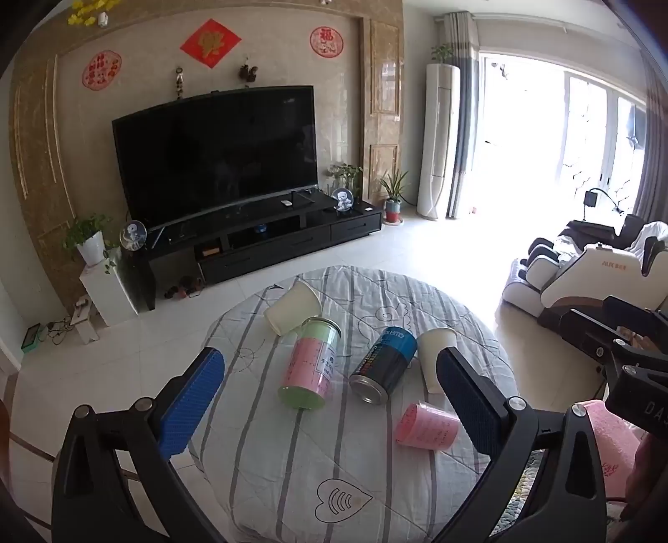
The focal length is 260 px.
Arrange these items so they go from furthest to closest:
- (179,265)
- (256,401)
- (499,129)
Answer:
(499,129), (179,265), (256,401)

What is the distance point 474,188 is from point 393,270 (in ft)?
5.923

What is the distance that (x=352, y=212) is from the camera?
6.979ft

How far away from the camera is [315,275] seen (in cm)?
60.1

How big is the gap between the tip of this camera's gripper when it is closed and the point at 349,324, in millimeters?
353

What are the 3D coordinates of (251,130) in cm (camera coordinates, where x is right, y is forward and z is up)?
(-51.6, 149.6, 97.4)

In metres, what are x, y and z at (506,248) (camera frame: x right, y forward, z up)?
(1.793, 2.128, 0.263)

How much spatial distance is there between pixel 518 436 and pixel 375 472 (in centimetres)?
29.1

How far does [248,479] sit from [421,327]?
39.1 cm

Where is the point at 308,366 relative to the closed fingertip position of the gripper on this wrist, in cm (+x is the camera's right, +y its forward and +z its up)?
(-2.6, 20.0, -8.9)

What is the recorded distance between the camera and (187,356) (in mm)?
1219

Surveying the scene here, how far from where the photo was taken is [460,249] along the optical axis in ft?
6.899

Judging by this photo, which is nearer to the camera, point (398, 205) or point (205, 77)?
point (205, 77)

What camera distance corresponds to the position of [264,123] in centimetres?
151.0

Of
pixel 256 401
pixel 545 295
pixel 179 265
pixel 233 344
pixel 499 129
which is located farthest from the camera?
pixel 499 129

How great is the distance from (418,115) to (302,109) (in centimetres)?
141.3

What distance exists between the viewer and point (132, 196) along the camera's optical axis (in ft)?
4.106

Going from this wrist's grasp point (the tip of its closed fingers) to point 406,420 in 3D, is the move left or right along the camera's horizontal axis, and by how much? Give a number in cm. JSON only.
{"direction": "right", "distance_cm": 10.3}

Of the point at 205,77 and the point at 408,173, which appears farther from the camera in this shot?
the point at 408,173

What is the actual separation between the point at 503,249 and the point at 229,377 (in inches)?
102.21

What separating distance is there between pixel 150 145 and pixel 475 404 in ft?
5.927

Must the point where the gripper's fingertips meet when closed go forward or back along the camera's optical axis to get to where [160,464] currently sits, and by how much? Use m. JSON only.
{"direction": "back", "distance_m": 0.089}

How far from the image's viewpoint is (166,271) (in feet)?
5.944

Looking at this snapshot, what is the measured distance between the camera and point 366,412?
0.330m

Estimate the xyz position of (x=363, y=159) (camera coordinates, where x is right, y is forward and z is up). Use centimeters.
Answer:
(33.0, 219.8, 106.3)

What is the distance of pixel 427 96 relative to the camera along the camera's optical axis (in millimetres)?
1991

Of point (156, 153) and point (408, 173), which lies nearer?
point (156, 153)
